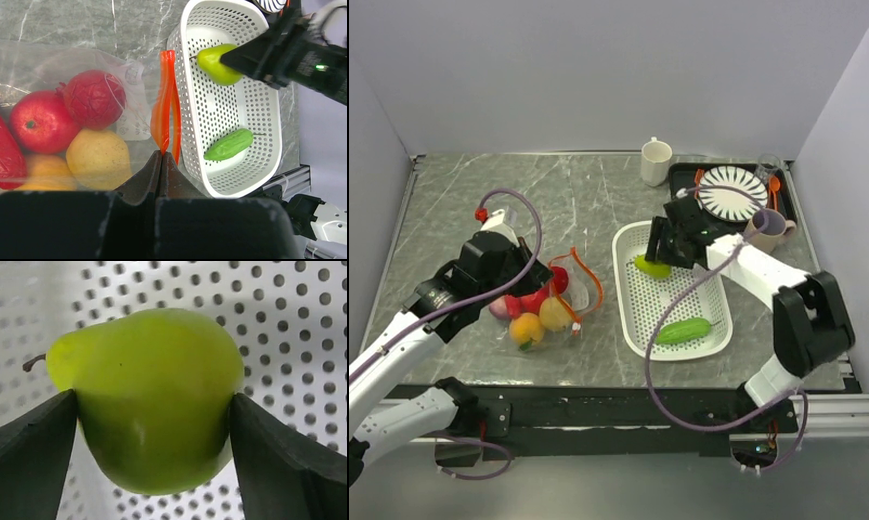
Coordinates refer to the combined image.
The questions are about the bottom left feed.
the green pear-shaped fruit at (x=147, y=386) broader than 20 cm
(Y/N)
Answer: N.
